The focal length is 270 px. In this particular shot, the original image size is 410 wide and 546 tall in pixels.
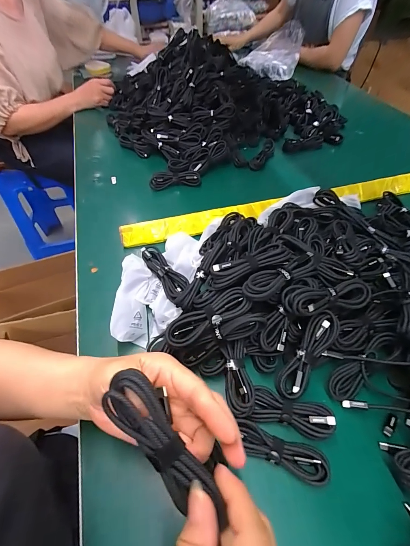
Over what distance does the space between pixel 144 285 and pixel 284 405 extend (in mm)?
245

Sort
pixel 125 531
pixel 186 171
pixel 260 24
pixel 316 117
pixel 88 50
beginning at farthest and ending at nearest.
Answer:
pixel 260 24
pixel 88 50
pixel 316 117
pixel 186 171
pixel 125 531

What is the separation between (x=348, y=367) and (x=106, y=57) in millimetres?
1443

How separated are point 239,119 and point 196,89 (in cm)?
13.4

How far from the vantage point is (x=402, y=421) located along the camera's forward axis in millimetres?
305

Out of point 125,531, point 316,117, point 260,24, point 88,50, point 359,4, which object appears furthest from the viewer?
point 260,24

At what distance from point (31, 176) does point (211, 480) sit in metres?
1.194

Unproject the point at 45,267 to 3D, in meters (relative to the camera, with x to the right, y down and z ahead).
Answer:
(-0.579, -0.018, 0.968)

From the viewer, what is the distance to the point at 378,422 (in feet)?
0.995

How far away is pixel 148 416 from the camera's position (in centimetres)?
16.9

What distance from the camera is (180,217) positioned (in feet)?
1.603

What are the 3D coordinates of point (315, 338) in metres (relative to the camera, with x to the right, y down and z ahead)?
(0.134, 0.080, 0.323)

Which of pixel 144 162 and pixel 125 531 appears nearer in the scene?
pixel 125 531

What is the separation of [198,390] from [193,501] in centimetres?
6.1

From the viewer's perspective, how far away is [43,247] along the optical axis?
1.244m

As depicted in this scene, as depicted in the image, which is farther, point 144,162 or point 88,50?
point 88,50

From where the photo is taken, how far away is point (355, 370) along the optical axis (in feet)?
1.079

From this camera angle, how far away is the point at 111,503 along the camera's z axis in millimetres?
269

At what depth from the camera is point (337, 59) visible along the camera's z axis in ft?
3.541

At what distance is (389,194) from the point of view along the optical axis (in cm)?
54.7

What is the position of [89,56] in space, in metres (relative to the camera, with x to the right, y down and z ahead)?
(-0.490, -0.920, 1.131)

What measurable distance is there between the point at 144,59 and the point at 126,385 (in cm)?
125.8

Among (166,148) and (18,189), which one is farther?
(18,189)
